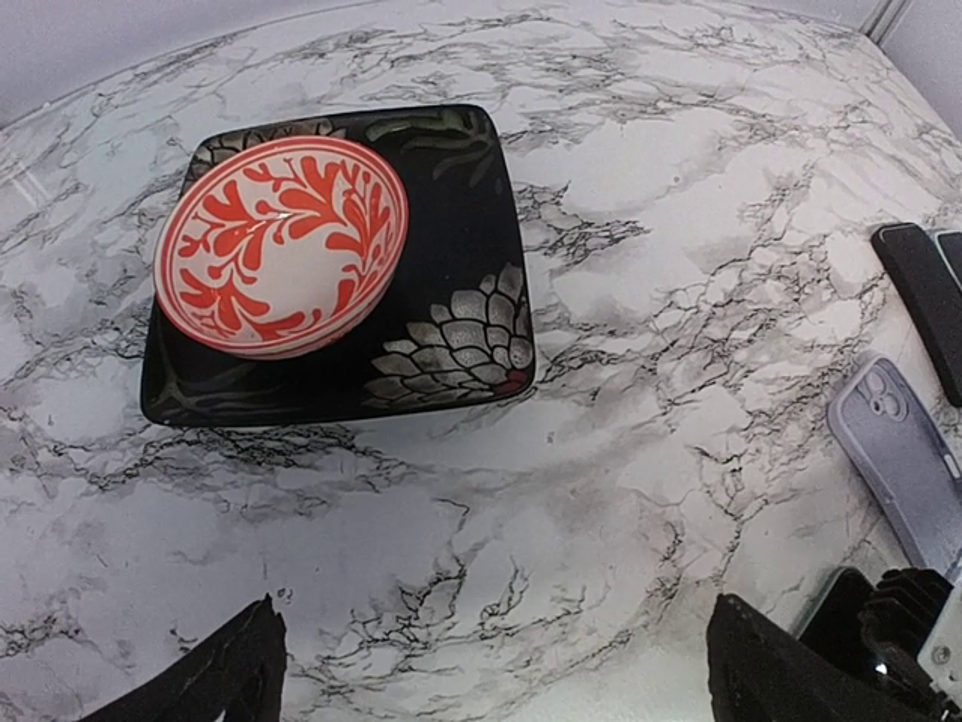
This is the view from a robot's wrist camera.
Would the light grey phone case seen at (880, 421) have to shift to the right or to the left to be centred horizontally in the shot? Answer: left
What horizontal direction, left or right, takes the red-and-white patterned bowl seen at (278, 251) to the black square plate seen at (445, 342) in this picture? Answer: right
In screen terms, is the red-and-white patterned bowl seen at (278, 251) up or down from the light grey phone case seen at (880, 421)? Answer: up
